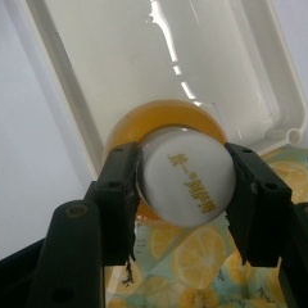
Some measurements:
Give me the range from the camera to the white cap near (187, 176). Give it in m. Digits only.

0.091

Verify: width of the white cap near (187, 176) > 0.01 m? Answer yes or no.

yes

